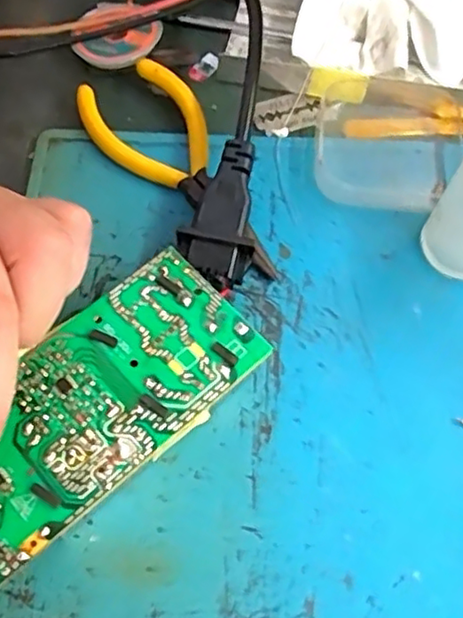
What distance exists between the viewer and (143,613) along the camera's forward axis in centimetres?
20.4

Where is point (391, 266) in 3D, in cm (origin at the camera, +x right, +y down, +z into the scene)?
(6.7, -1.8, 27.6)

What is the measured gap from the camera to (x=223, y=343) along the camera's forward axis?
0.743ft

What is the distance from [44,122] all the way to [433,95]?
7.34 inches

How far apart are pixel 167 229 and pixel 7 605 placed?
6.28 inches

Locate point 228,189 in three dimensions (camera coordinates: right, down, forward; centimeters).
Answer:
(-0.2, -4.8, 25.6)

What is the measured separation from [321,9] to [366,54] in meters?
0.034

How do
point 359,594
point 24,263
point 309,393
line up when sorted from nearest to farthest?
point 24,263 < point 359,594 < point 309,393

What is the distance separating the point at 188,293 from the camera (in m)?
0.233

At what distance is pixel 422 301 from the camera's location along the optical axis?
0.269 m

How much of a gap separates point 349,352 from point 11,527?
0.143 meters

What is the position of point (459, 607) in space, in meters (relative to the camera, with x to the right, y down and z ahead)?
(0.075, 0.100, 0.216)

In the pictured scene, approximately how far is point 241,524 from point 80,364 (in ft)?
0.262

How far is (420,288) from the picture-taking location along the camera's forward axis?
0.272 m

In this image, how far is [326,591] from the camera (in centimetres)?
21.4

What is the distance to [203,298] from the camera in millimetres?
233

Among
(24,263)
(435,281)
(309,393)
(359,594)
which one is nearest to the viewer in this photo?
(24,263)

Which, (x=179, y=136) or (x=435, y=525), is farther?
(x=179, y=136)

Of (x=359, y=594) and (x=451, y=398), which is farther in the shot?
(x=451, y=398)

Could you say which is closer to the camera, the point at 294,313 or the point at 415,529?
the point at 415,529

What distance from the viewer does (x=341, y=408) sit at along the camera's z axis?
245 millimetres

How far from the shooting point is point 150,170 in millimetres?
283
